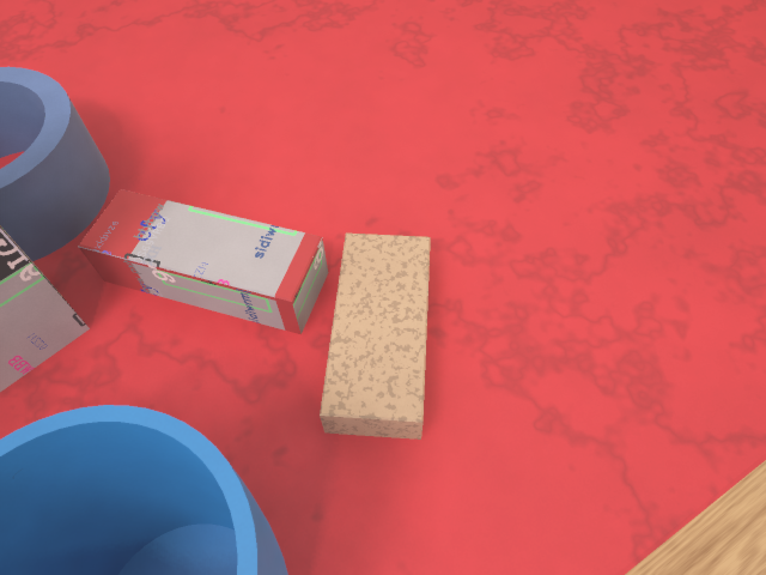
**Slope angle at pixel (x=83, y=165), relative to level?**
approx. 90°

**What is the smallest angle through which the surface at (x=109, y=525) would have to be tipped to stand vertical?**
approx. 5°

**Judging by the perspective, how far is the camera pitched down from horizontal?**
approx. 56°

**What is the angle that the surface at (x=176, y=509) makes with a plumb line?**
approx. 6°

